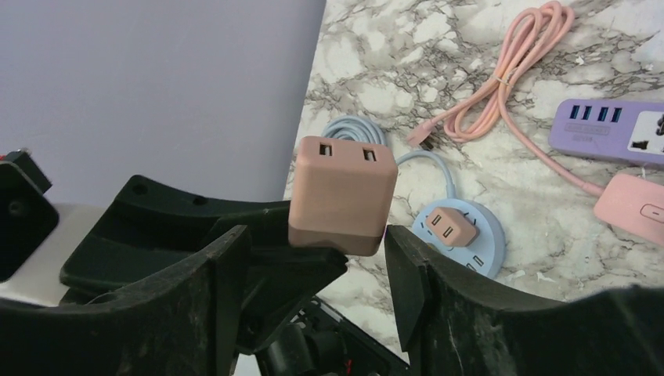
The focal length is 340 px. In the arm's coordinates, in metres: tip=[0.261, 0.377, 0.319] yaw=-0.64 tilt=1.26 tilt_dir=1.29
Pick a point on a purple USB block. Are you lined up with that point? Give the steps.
Purple USB block: pixel (607, 129)
Where the gripper would land if lowered vertically: (318, 232)
Error right in the image ≈ 0.075 m
Error up in the image ≈ 0.100 m
Image right, in the arm's axes = (cos(yaw), sin(yaw)) = (cos(-0.64), sin(-0.64)) = (0.802, -0.597)
Image up, in the arm's axes = (-sin(yaw), cos(yaw)) = (0.597, 0.802)
Move = error right × image right + error up × image up = 0.075 × (0.802, -0.597) + 0.100 × (0.597, 0.802) = (0.120, 0.035) m
Goal = tip + move = (0.261, 0.377) + (0.120, 0.035) = (0.381, 0.412) m
Length of the move = √(0.120² + 0.035²) = 0.125 m
Lined up (within 0.02 m)? 0.125 ≥ 0.02, so no
